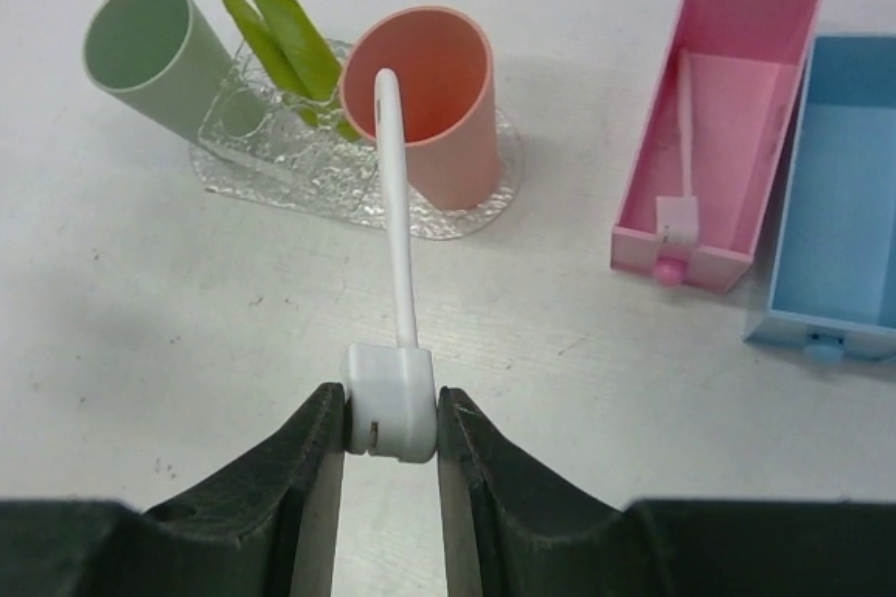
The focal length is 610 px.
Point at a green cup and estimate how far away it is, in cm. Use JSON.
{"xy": [154, 55], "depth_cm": 46.1}
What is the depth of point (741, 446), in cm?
37.1
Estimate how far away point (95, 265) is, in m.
0.544
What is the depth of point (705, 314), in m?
0.392
